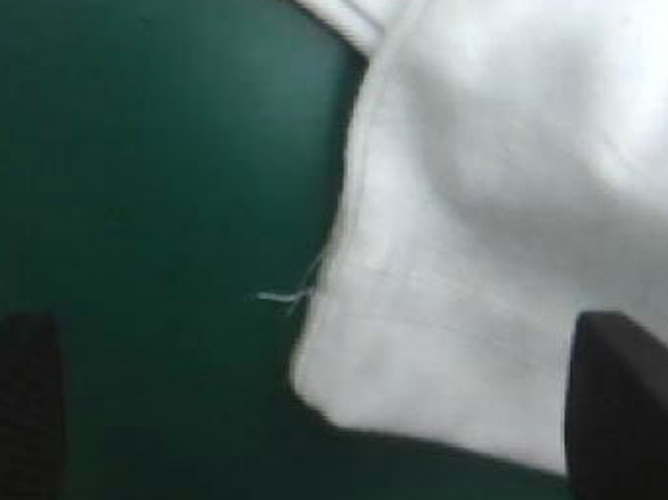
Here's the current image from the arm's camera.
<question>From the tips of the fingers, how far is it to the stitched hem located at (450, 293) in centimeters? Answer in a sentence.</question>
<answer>That's about 3.7 centimeters.</answer>
